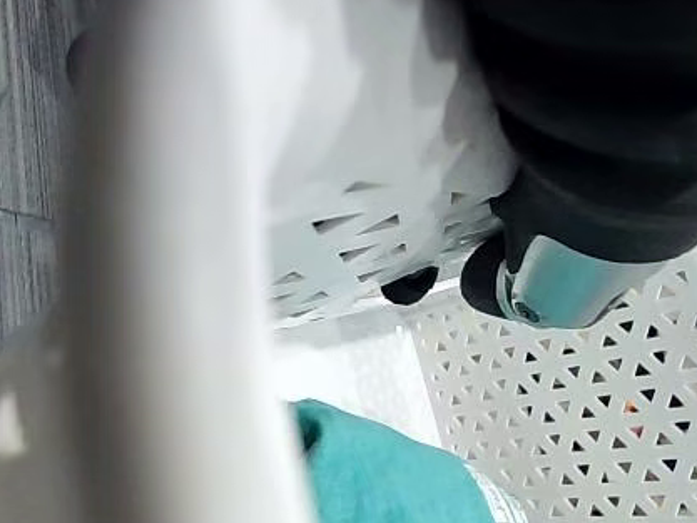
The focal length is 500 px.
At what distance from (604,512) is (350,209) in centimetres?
21.2

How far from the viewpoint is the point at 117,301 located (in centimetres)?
5.2

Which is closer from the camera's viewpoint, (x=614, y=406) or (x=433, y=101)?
(x=433, y=101)

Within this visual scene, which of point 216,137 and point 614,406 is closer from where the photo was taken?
point 216,137

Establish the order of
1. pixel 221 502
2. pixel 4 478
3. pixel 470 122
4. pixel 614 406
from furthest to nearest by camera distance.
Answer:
pixel 614 406 > pixel 4 478 > pixel 470 122 > pixel 221 502

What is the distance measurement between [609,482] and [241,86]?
9.11 inches

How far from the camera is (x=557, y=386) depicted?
0.227 m

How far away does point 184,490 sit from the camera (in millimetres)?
45

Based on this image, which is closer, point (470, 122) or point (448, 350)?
point (470, 122)

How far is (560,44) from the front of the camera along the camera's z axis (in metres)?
0.052

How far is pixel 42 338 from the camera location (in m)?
0.097

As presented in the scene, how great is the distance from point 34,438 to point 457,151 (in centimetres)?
9.1

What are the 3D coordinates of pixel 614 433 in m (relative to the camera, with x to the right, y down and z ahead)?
(0.110, 0.071, 0.212)

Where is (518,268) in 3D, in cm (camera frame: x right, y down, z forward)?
(3.2, 0.1, 9.5)

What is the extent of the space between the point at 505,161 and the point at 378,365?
186 mm

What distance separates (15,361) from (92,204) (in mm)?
65

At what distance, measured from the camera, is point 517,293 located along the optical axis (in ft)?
0.346

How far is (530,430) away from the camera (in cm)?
23.5

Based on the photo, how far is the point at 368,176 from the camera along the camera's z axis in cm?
6.9

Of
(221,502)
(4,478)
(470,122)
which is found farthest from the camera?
(4,478)

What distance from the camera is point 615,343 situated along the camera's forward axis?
0.689ft

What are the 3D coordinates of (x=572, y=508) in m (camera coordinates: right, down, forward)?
(0.097, 0.107, 0.226)
